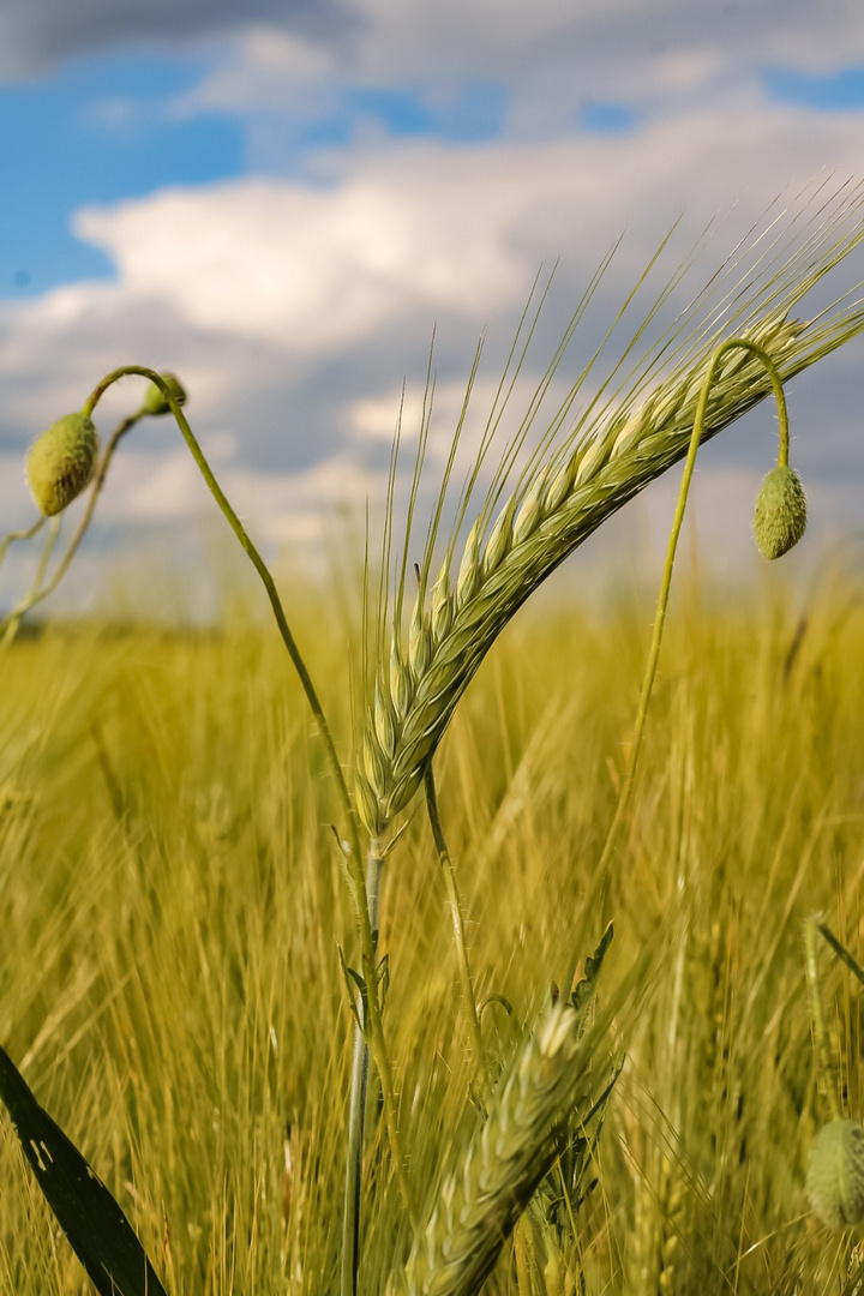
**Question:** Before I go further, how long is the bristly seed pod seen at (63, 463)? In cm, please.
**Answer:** 1.8cm

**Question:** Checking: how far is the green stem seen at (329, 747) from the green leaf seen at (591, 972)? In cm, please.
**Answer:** 5.8cm

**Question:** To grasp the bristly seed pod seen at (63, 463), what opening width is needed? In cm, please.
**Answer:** 1.1cm

